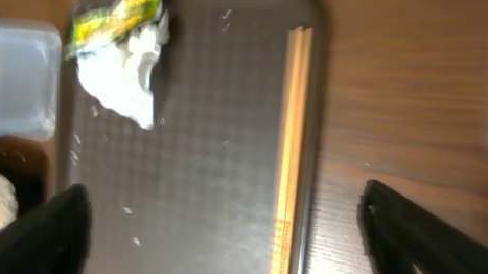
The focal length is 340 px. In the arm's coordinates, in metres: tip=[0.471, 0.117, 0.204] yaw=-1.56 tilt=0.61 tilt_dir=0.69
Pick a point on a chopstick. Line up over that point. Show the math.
Chopstick: at (298, 62)
Where the gripper would land: (321, 136)
Gap right in the image: about -0.019 m
Gap up in the image: about 0.064 m
Image right, in the arm's axes = (cos(yaw), sin(yaw)) = (cos(-1.56), sin(-1.56)) = (0.011, -1.000)
Image up, in the arm's axes = (-sin(yaw), cos(yaw)) = (1.000, 0.011)
Move = gap right * image right + gap up * image up = -0.019 * (0.011, -1.000) + 0.064 * (1.000, 0.011) = (0.064, 0.020) m
New position = tip + move = (0.471, 0.117) + (0.064, 0.020) = (0.535, 0.137) m
Length of the move = sqrt(0.064^2 + 0.020^2) = 0.067 m
Lined up before moving (within 0.02 m)? 0.067 >= 0.02, so no
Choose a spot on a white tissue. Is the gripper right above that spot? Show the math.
White tissue: at (114, 69)
Where the gripper would land: (321, 136)
Gap right in the image: about -0.202 m
Gap up in the image: about 0.060 m
Image right, in the arm's axes = (cos(yaw), sin(yaw)) = (cos(-1.56), sin(-1.56)) = (0.011, -1.000)
Image up, in the arm's axes = (-sin(yaw), cos(yaw)) = (1.000, 0.011)
Move = gap right * image right + gap up * image up = -0.202 * (0.011, -1.000) + 0.060 * (1.000, 0.011) = (0.058, 0.203) m
New position = tip + move = (0.471, 0.117) + (0.058, 0.203) = (0.529, 0.320) m
Length of the move = sqrt(0.058^2 + 0.203^2) = 0.211 m
Lined up (within 0.02 m)? 0.211 >= 0.02, so no
